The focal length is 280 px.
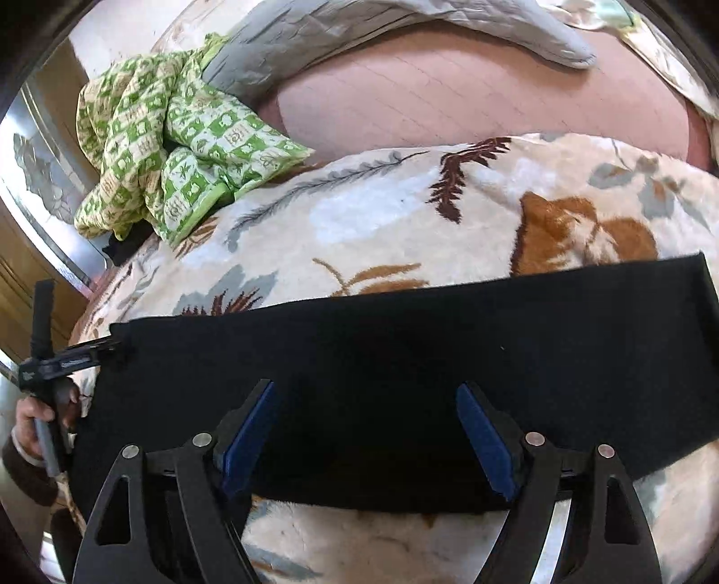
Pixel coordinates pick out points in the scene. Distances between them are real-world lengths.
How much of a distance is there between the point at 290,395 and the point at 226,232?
243 millimetres

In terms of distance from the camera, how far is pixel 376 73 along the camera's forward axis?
26.0 cm

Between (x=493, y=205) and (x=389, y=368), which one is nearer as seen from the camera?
(x=389, y=368)

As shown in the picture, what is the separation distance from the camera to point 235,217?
30.0cm

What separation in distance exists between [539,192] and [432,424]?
7.27 inches

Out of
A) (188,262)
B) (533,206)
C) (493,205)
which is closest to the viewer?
(533,206)

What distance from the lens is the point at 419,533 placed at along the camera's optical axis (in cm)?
9.0

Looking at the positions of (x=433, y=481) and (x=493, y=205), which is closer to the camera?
(x=433, y=481)

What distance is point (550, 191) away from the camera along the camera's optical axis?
166mm

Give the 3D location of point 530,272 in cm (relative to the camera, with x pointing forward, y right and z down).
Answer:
(14.6, 10.0, -2.3)

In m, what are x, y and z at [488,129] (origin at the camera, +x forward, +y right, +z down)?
(0.262, 0.149, -0.221)

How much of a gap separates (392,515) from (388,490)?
1.4 centimetres

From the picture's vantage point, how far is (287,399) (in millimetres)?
132

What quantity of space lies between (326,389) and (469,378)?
6.8 centimetres

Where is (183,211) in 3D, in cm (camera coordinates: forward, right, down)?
(31.9, -26.6, -14.3)

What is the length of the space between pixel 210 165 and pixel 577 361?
45.0cm

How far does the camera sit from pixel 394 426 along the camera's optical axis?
11.4cm

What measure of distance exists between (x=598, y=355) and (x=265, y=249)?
26.9cm

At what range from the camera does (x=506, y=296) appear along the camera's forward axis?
5.12 inches

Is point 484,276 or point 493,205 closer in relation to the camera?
point 484,276

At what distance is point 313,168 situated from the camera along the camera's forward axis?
341 millimetres

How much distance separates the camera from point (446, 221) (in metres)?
0.19

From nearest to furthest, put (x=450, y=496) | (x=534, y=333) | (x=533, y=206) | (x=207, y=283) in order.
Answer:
(x=450, y=496), (x=534, y=333), (x=533, y=206), (x=207, y=283)
